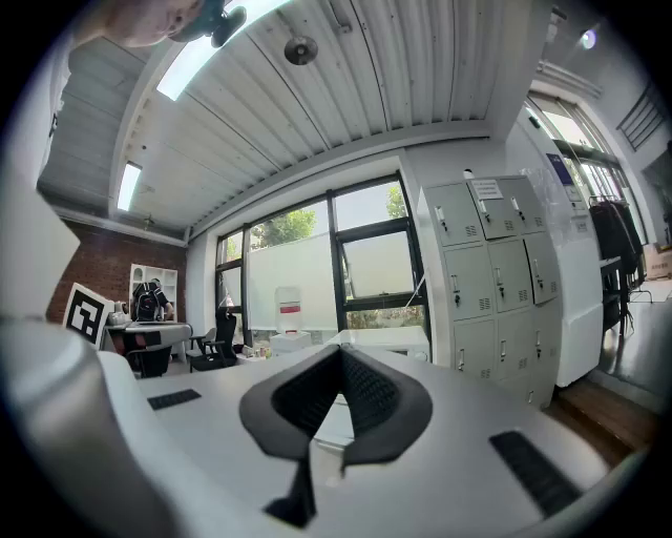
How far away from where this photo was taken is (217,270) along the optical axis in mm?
2919

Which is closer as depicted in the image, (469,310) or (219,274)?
(469,310)

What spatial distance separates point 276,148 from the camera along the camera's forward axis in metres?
1.619

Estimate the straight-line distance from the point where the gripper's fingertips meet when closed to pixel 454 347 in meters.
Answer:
1.044

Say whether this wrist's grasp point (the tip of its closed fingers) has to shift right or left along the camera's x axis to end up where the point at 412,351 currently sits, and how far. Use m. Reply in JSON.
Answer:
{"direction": "right", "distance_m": 0.271}

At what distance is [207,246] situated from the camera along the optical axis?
2.786 m

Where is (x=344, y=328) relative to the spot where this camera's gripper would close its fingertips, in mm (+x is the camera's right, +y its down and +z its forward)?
(76, 655, 1650)

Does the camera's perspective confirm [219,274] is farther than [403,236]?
Yes

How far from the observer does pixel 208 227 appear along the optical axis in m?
2.775

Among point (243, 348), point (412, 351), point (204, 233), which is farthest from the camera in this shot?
point (204, 233)

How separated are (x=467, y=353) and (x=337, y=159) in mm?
2183

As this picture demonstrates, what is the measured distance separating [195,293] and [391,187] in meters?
4.136

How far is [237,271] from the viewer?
8.888ft

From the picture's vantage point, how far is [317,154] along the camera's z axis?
5.873 ft

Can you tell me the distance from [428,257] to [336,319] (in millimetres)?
1275

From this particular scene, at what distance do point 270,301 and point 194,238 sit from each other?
2.813 meters

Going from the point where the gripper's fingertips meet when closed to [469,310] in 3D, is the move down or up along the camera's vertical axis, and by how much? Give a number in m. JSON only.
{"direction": "down", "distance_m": 0.203}

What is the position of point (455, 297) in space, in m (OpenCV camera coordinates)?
(0.680, 0.183, 0.804)

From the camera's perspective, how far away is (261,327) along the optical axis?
2.347 m

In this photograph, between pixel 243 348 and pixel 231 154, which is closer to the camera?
pixel 231 154

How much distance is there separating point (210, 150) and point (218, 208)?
1401 mm

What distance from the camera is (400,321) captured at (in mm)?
1673

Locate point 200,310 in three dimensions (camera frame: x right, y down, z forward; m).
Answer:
(-2.811, 0.888, 2.564)

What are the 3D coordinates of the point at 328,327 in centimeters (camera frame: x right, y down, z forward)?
(-13.7, 77.0, 194.2)

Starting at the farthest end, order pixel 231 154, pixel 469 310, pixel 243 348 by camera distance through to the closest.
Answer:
pixel 243 348, pixel 231 154, pixel 469 310

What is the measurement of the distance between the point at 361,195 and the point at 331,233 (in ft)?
2.205

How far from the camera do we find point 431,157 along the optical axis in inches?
54.61
